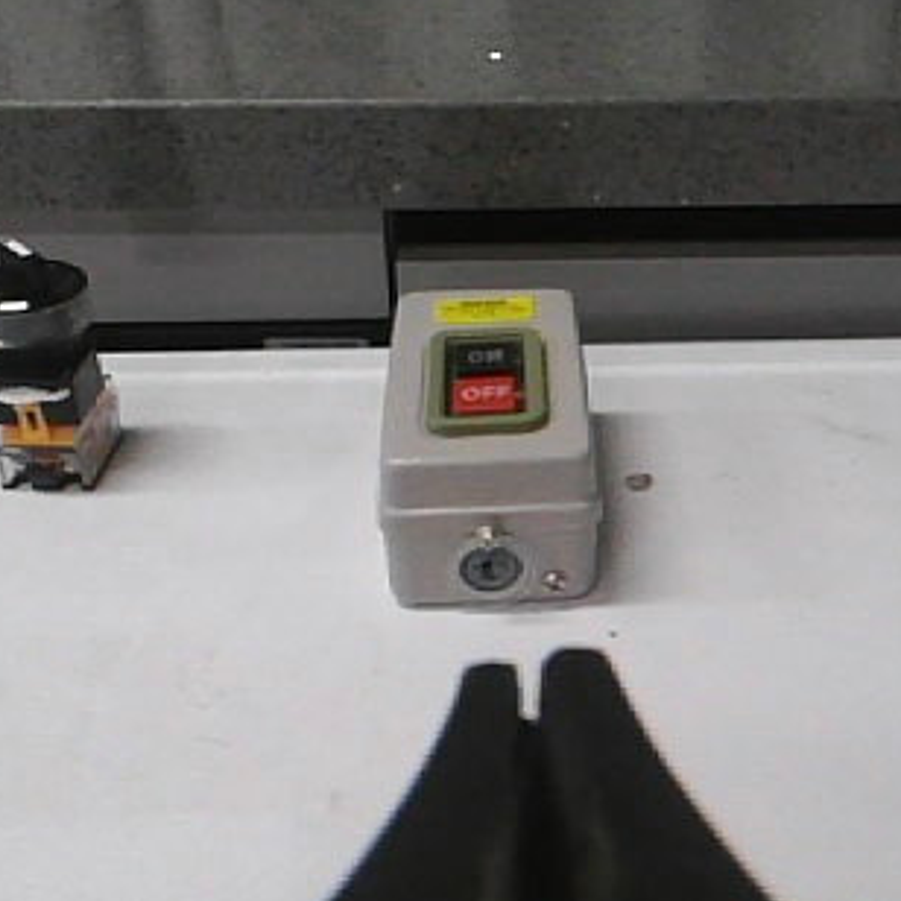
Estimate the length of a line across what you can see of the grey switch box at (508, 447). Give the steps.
Real span ≈ 5.5 cm
Endpoints: (381, 447), (592, 447)
Span in pixels = 592 - 381 = 211 px
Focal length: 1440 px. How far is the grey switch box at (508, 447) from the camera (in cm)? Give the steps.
Depth = focal length * real span / span in pixels = 1440 * 5.5 / 211 = 37.5 cm
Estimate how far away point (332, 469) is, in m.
0.457
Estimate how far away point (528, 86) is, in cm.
48.7
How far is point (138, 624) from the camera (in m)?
0.391
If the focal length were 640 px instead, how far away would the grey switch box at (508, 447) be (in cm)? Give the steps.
Depth = focal length * real span / span in pixels = 640 * 5.5 / 211 = 16.7 cm
